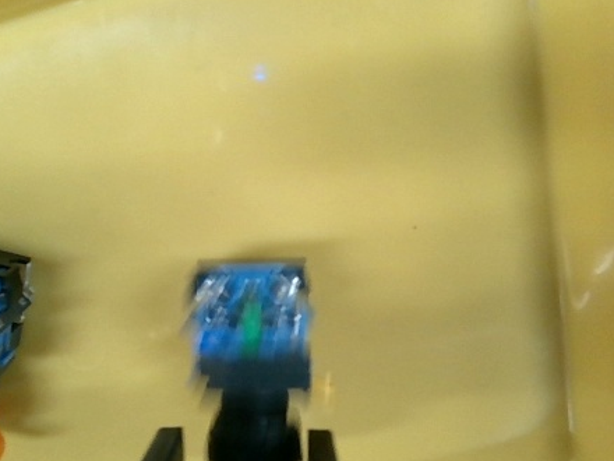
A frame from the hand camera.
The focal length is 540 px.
### Which one is closer to the lens, point <563, 224> or point <536, 404>, in this image?
point <563, 224>

### How far apart are the blurred black-and-blue yellow-capped button seen at <251, 348> and point <282, 266> in real space, point to point?
3.1 centimetres

### So how far is point <535, 7> from point <525, 46>?
1.1 centimetres

### In this photo, does the blurred black-and-blue yellow-capped button seen at <251, 348> lie less than 10 centimetres from the point the shot was taken from? Yes or no?
no

### Find the depth of point <283, 334>.
16.6 centimetres

### Find the depth of point <420, 21>.
16.6 centimetres

